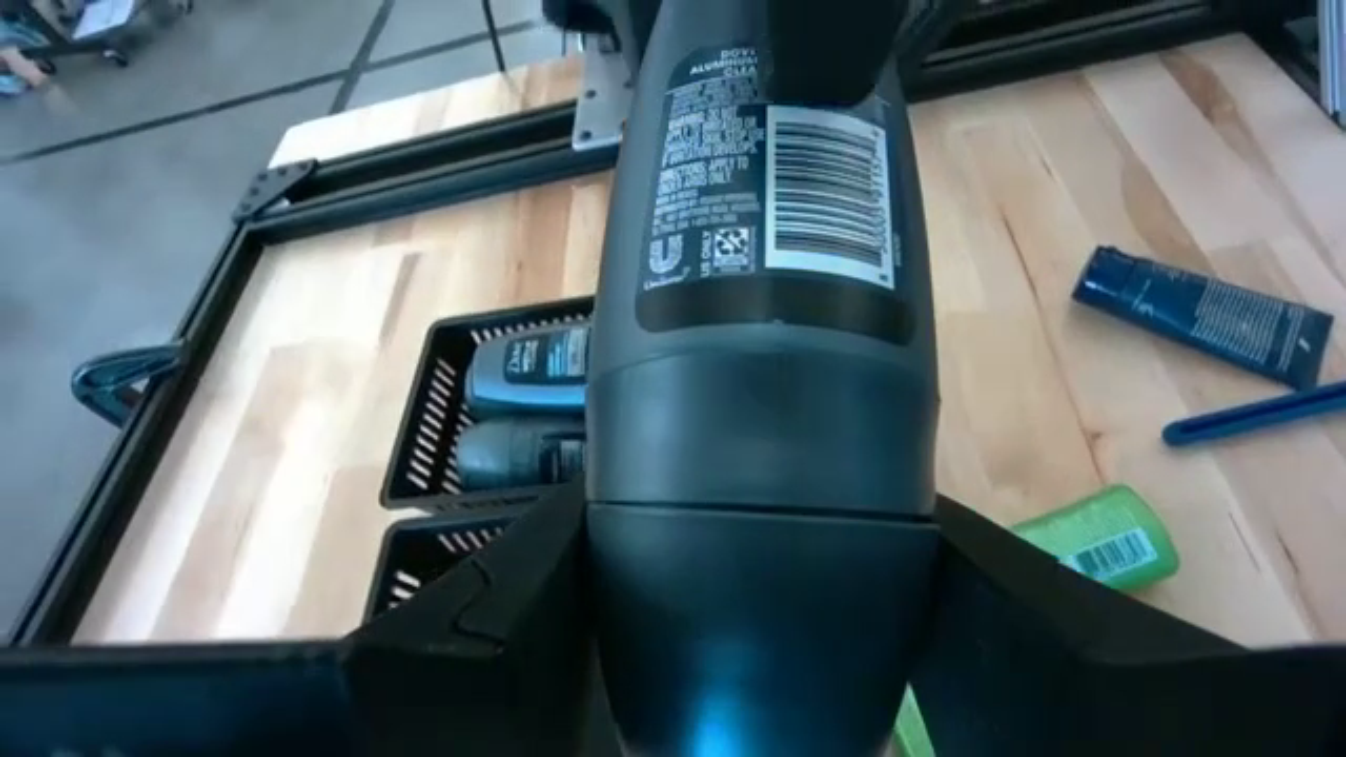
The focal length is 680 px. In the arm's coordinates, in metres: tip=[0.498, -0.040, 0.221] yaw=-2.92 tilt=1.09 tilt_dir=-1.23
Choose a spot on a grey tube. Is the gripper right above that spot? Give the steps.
Grey tube: at (762, 379)
Going straight down, the gripper lands at: (742, 505)
Error right in the image ≈ 0.008 m
Error up in the image ≈ -0.012 m (measured in the arm's xy plane; from this camera angle, the point appears above the landing spot)
Image right, in the arm's axes = (cos(yaw), sin(yaw)) = (cos(-2.92), sin(-2.92)) = (-0.976, -0.220)
Image up, in the arm's axes = (-sin(yaw), cos(yaw)) = (0.220, -0.976)
Move = error right * image right + error up * image up = 0.008 * (-0.976, -0.220) + (-0.012) * (0.220, -0.976) = (-0.010, 0.010) m
New position = tip + move = (0.498, -0.040) + (-0.010, 0.010) = (0.488, -0.030) m
Length of the move = sqrt((-0.010)^2 + 0.010^2) = 0.014 m
Lined up (within 0.02 m)? 0.014 < 0.02, so yes
